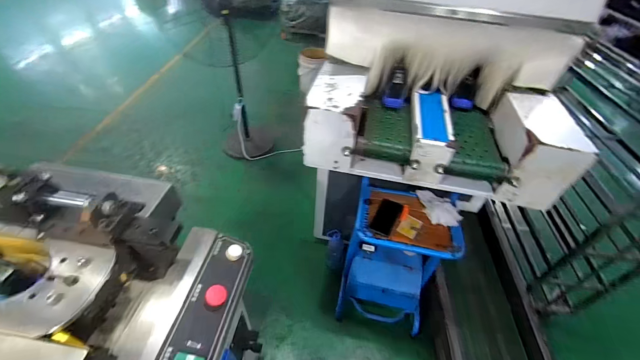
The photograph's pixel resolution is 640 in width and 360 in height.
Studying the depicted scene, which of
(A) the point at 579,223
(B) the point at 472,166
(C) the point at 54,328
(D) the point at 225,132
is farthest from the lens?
(D) the point at 225,132

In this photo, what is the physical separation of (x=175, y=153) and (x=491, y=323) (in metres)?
2.210

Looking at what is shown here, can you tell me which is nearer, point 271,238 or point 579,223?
point 579,223

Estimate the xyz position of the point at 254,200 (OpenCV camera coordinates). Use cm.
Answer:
(-43.3, 13.4, 190.8)

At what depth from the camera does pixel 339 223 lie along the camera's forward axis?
147.9 cm

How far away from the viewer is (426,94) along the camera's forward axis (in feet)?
3.008

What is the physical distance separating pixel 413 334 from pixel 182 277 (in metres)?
1.121

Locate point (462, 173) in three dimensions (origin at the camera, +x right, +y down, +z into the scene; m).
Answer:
(0.405, -0.019, 0.815)

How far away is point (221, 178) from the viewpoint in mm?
1983

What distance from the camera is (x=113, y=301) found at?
54.9 centimetres

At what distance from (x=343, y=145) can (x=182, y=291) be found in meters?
0.521

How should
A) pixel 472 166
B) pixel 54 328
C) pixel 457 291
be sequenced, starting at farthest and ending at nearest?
pixel 457 291
pixel 472 166
pixel 54 328

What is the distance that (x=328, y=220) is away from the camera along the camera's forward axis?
58.68 inches

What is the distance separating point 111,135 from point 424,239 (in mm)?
2340

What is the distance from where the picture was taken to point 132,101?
2338 millimetres

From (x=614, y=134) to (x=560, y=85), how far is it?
434 millimetres

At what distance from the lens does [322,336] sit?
4.316 ft

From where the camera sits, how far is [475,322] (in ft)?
4.080

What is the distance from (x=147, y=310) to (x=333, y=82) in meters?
0.724

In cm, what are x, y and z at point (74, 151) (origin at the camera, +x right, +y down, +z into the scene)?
(-171.4, -19.6, 200.4)

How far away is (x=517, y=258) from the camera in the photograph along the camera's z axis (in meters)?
1.551

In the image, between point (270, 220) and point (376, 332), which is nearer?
point (376, 332)

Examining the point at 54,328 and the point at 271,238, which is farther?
the point at 271,238
